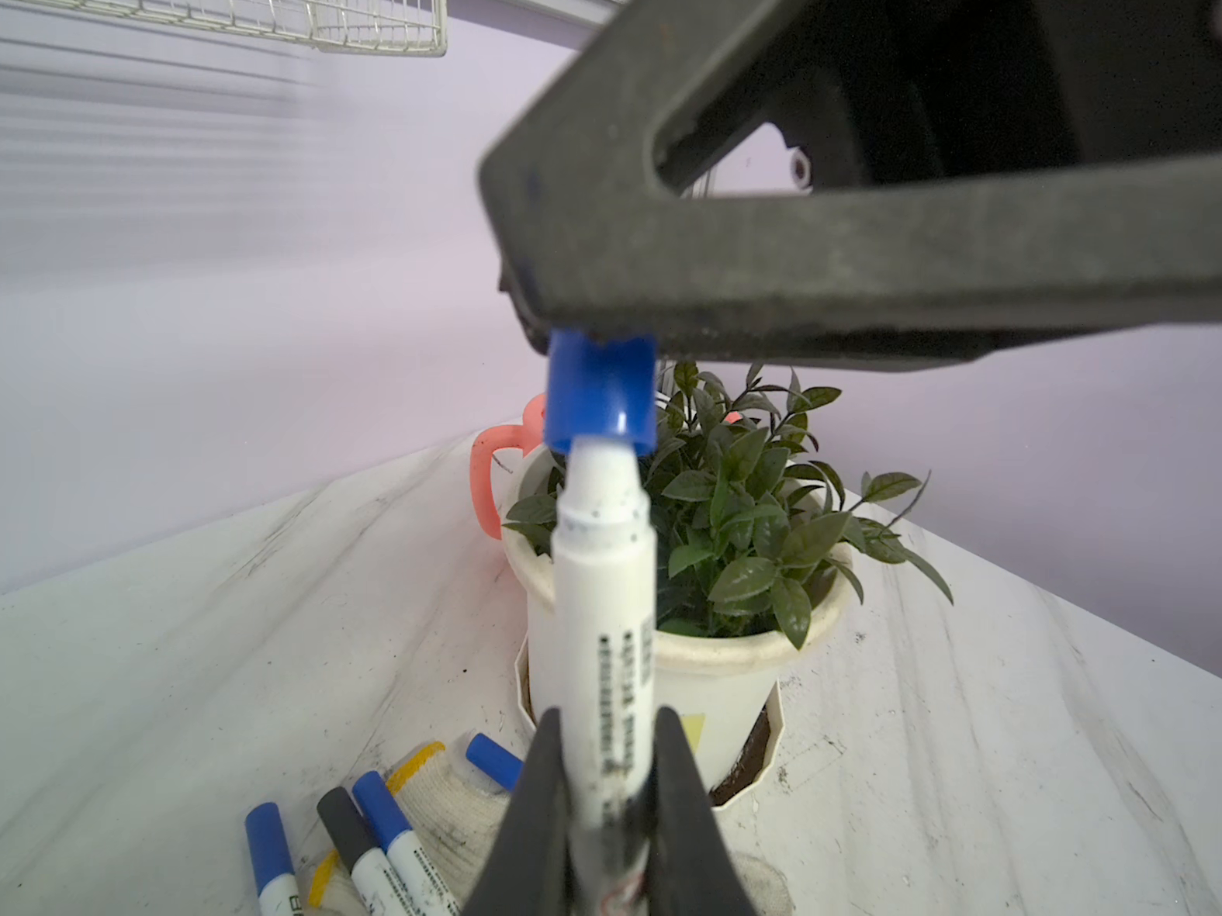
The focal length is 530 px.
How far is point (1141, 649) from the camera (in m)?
0.42
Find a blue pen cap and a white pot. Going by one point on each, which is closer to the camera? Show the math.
Blue pen cap: at (371, 791), depth ≈ 25.0 cm
White pot: at (697, 675), depth ≈ 20.5 cm
Depths: 20.5 < 25.0
Answer: white pot
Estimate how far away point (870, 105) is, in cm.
8.6
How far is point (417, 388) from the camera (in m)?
0.50
